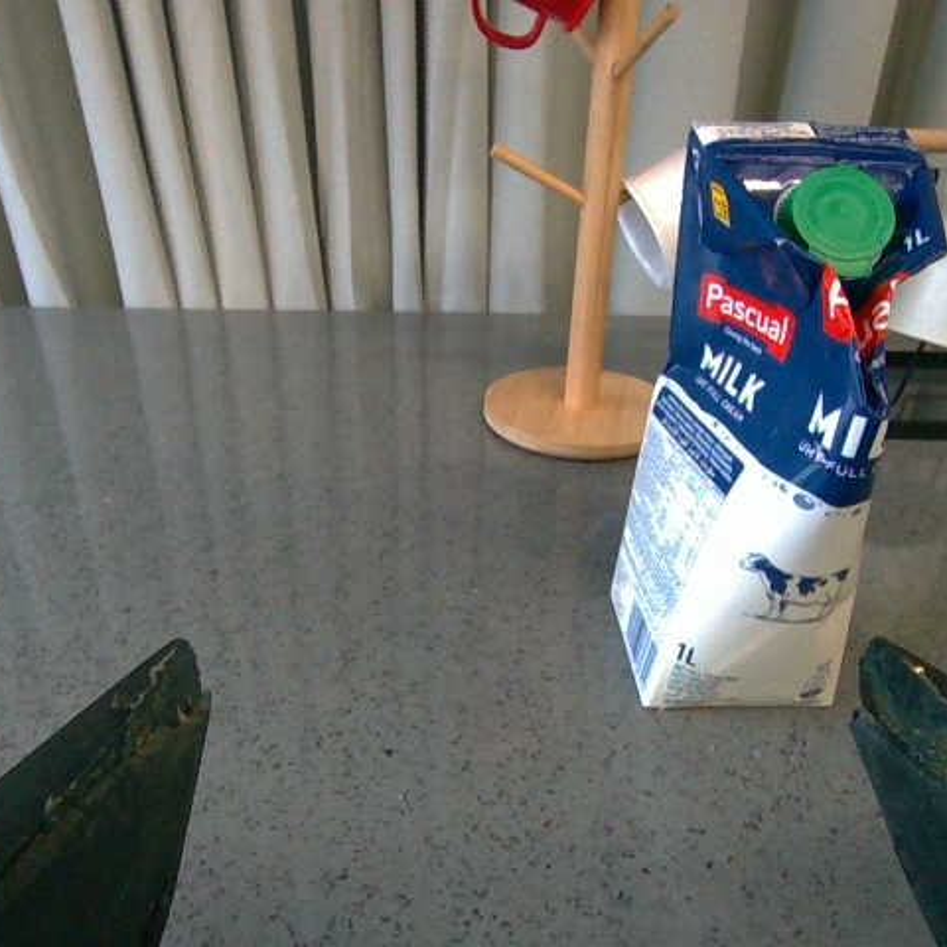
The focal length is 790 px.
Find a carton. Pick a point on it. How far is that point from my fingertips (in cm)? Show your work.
Where the fingertips would meet: at (515, 651), depth ≈ 10.2 cm
Carton: at (772, 415), depth ≈ 24.0 cm
Forward = object depth - fingertip depth = 24.0 - 10.2 = 13.8 cm
Right of the fingertips ≈ 9.1 cm
Down from the fingertips ≈ -4.3 cm
Total distance = √(forward² + right² + down²) = √(13.8² + 9.1² + (-4.3)²) = 17.1 cm
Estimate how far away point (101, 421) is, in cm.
51.5
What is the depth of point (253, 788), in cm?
26.5
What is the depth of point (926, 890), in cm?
8.6
